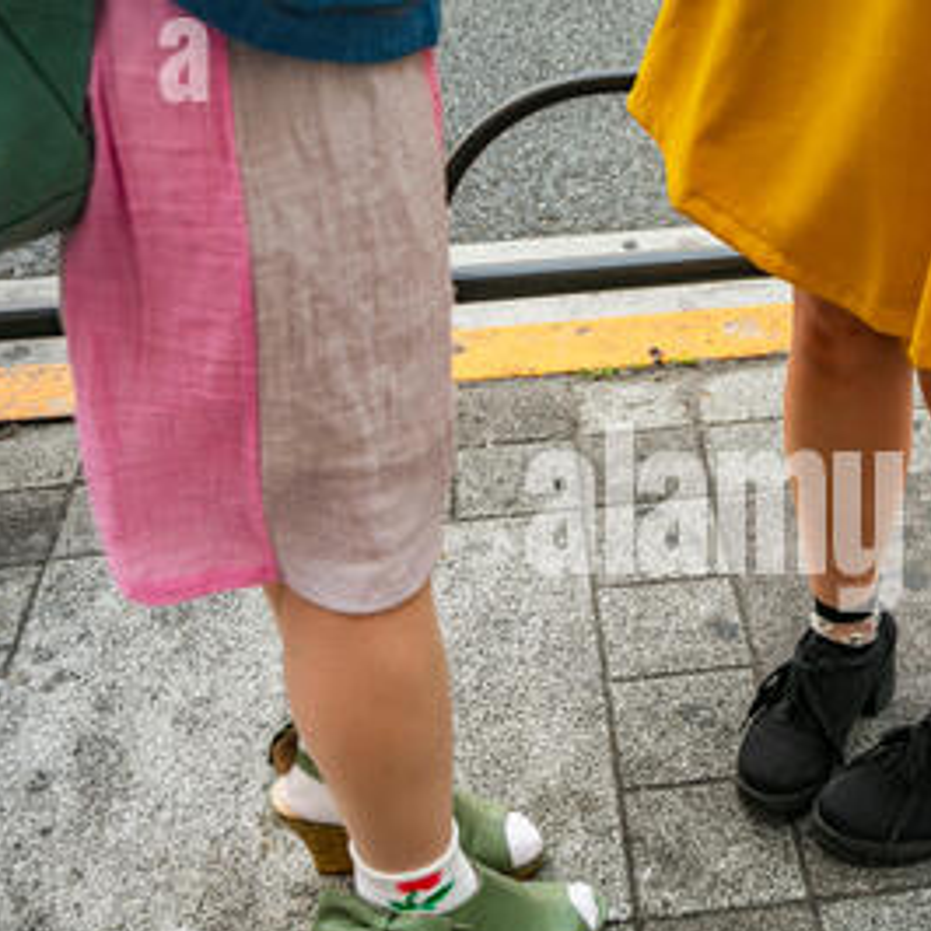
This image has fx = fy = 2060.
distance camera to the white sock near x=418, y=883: 5 ft
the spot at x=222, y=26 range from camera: 4 ft
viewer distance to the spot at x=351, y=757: 5 ft
